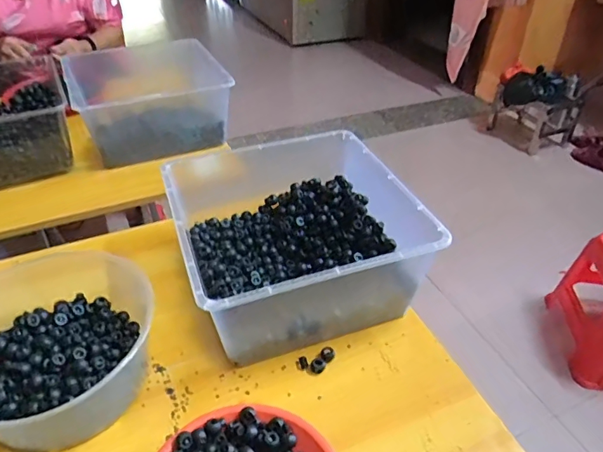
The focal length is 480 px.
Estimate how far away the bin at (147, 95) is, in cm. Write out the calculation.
Opposite edges: (75, 109), (233, 78)
True span: about 32.6 cm
Apparent span = sqrt((233 - 75)^2 + (109 - 78)^2) = 161 px
Depth = focal length * true span / apparent span = 480 * 32.6 / 161 = 97.2 cm
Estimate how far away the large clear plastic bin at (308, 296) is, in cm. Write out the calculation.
Opposite edges: (195, 302), (446, 227)
True span: about 36.9 cm
Apparent span = sqrt((446 - 195)^2 + (302 - 227)^2) = 262 px
Depth = focal length * true span / apparent span = 480 * 36.9 / 262 = 67.6 cm
